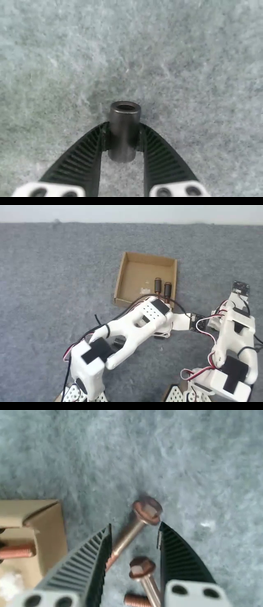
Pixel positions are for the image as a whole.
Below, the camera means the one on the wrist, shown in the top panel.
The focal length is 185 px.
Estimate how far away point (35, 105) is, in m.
0.13
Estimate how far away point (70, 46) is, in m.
0.12
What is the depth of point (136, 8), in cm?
11.3
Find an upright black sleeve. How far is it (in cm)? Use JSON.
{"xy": [124, 119], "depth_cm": 10.6}
